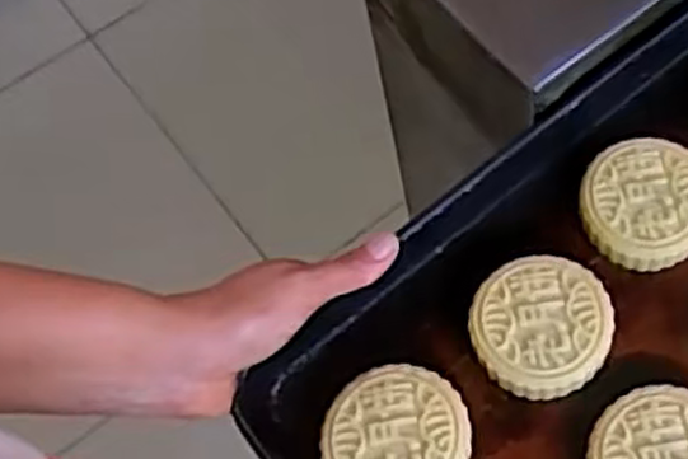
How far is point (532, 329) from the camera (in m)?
0.50
